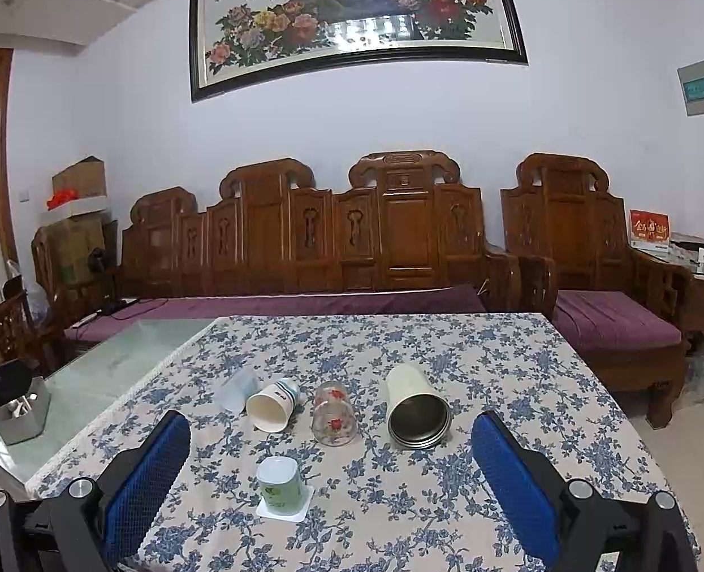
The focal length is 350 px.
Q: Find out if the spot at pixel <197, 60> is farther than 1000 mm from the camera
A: yes
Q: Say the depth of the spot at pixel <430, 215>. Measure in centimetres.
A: 157.0 cm
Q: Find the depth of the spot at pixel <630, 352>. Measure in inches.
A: 34.8 in
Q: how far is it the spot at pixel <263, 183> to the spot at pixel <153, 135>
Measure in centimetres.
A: 89.0 cm
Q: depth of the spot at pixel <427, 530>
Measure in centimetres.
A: 31.1 cm
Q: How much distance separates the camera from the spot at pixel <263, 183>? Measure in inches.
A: 67.0 in
